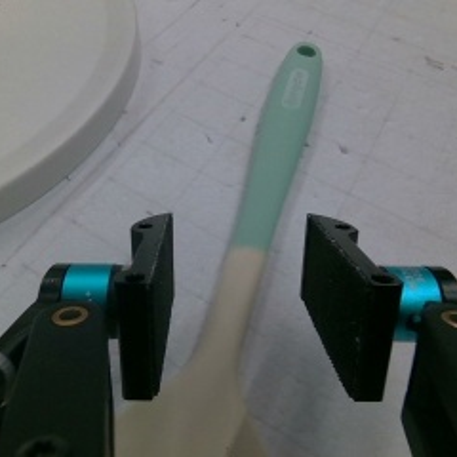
(1) Would you mind estimating how wide the mint-green handle @ (x=288, y=111) is, in cm?
Solution: 1.6 centimetres
(2) Quick one: depth of the mint-green handle @ (x=288, y=111), in cm?
Solution: 15.7 centimetres
